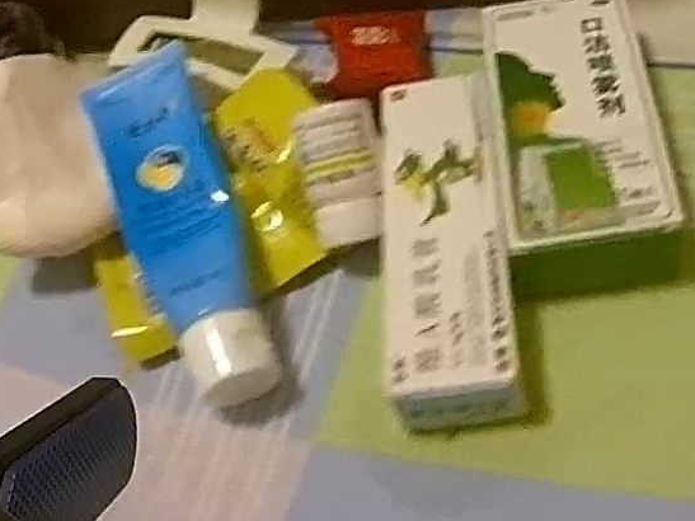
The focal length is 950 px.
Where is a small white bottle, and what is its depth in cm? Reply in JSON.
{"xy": [332, 139], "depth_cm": 32.4}
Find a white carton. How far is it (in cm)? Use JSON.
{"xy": [452, 346], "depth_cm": 28.4}
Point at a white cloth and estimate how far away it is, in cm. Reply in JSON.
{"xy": [14, 139], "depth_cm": 34.0}
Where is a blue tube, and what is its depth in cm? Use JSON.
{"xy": [170, 179], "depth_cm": 33.9}
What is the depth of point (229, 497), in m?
0.290
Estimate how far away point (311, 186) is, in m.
0.327
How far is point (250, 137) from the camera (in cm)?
35.5
